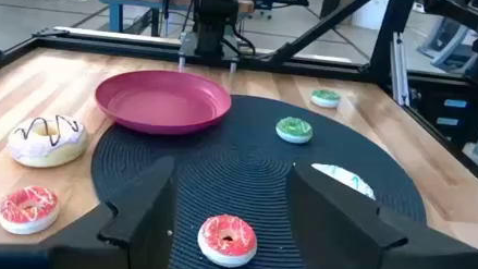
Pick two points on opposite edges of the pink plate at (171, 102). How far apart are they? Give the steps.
Physical size ≈ 19.7 cm
Opposite edges: (97, 102), (230, 102)
Size in pixels = 230 - 97 = 133 px
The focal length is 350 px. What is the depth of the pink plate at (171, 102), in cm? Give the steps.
Distance = focal length · physical size / size in pixels = 350 · 19.7 / 133 = 51.8 cm
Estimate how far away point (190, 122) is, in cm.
51.1
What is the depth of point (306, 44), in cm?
75.8
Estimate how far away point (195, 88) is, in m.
0.591
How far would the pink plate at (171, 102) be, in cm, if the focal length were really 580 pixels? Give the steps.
Distance = focal length · physical size / size in pixels = 580 · 19.7 / 133 = 85.9 cm
